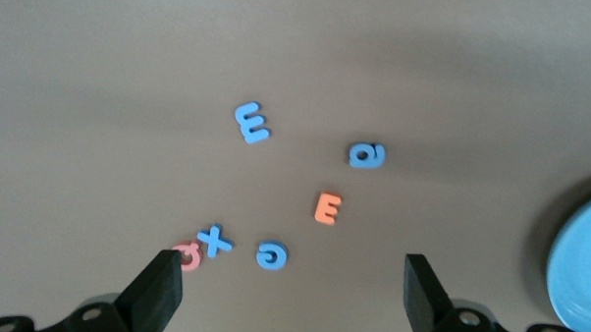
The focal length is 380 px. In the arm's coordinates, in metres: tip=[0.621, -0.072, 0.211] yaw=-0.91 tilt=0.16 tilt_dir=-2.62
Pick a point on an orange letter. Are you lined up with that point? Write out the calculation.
Orange letter: at (328, 206)
Where the gripper would land: (311, 137)
Offset right in the picture ≈ 0.015 m
Offset up in the picture ≈ -0.071 m
Picture right, in the arm's axes = (cos(yaw), sin(yaw)) = (cos(-0.91), sin(-0.91)) = (0.614, -0.790)
Picture up, in the arm's axes = (-sin(yaw), cos(yaw)) = (0.790, 0.614)
Move = offset right × picture right + offset up × picture up = 0.015 × (0.614, -0.790) + (-0.071) × (0.790, 0.614) = (-0.047, -0.055) m
Goal = tip + move = (0.621, -0.072) + (-0.047, -0.055) = (0.574, -0.127) m
Length of the move = √((-0.047)² + (-0.055)²) = 0.072 m
Lined up (within 0.02 m)? 0.072 ≥ 0.02, so no
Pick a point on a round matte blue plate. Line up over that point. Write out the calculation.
Round matte blue plate: at (587, 261)
Where the gripper would land: (311, 137)
Offset right in the picture ≈ 0.286 m
Offset up in the picture ≈ -0.137 m
Picture right, in the arm's axes = (cos(yaw), sin(yaw)) = (cos(-0.91), sin(-0.91)) = (0.614, -0.790)
Picture up, in the arm's axes = (-sin(yaw), cos(yaw)) = (0.790, 0.614)
Move = offset right × picture right + offset up × picture up = 0.286 × (0.614, -0.790) + (-0.137) × (0.790, 0.614) = (0.067, -0.310) m
Goal = tip + move = (0.621, -0.072) + (0.067, -0.310) = (0.688, -0.382) m
Length of the move = √(0.067² + (-0.310)²) = 0.317 m
Lined up to begin with (within 0.02 m)? 0.317 ≥ 0.02, so no
